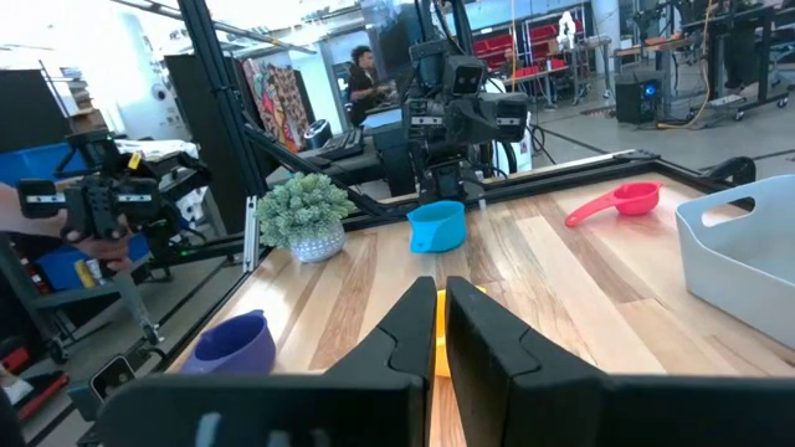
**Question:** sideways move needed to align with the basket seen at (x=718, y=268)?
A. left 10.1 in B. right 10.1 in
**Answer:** B

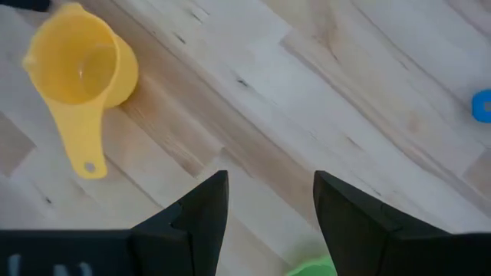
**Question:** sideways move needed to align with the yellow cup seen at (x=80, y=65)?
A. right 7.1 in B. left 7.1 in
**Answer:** B

